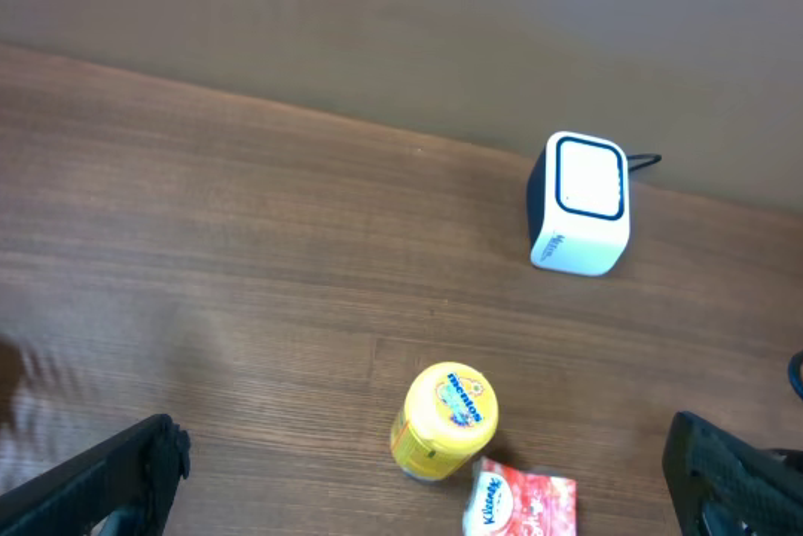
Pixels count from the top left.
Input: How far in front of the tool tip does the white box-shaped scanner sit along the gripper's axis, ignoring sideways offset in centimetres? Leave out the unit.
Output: 38.4
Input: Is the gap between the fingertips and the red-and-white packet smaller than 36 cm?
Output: Yes
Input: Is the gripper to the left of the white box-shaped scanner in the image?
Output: Yes
